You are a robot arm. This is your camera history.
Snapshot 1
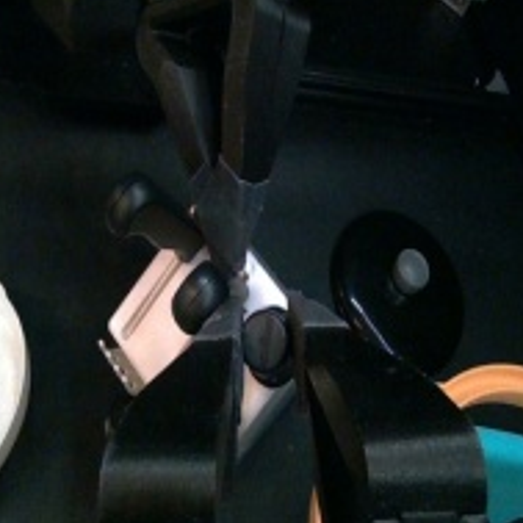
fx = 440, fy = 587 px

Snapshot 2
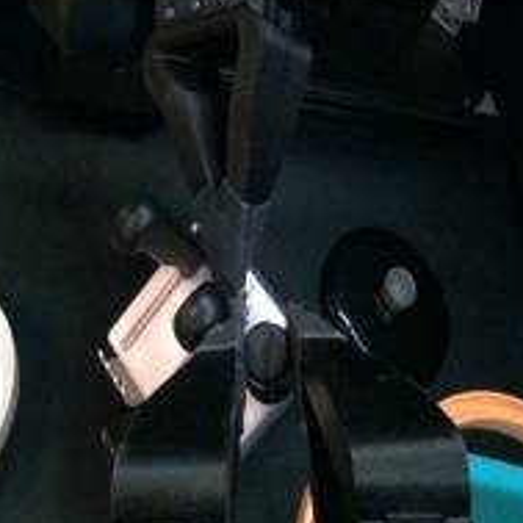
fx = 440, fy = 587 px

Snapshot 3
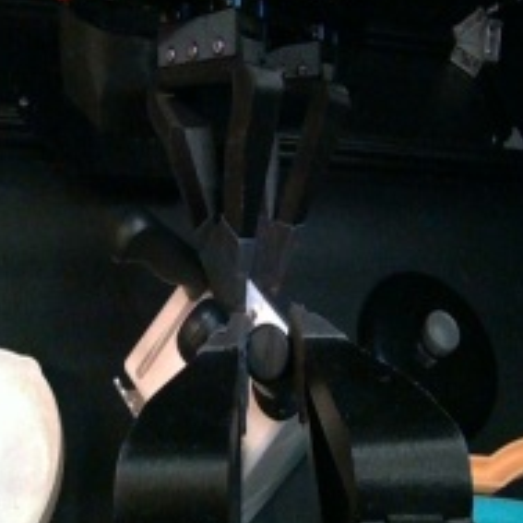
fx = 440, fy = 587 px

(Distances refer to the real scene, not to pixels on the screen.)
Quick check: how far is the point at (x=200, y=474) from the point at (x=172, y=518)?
7 mm

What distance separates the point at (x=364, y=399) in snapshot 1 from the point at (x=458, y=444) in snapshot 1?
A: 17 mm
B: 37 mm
A: 17 mm

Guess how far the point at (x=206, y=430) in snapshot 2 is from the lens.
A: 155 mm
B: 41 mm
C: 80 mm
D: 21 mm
C: 80 mm

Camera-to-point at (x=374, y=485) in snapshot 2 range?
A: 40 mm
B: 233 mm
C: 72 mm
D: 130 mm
C: 72 mm

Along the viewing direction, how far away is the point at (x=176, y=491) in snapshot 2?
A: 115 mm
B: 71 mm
B: 71 mm

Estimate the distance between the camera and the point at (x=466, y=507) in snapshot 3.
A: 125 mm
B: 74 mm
B: 74 mm

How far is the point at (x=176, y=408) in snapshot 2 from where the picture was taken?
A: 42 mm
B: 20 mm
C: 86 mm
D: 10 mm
C: 86 mm

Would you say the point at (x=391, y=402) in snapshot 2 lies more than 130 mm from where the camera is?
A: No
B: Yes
A: No

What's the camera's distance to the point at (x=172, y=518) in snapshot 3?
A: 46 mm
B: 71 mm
B: 71 mm

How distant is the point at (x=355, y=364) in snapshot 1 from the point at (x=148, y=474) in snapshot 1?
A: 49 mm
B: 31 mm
A: 49 mm

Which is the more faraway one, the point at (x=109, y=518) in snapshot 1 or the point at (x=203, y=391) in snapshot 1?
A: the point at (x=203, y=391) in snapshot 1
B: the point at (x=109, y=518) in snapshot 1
A: the point at (x=203, y=391) in snapshot 1

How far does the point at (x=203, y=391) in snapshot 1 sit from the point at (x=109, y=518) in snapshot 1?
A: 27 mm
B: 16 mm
A: 27 mm

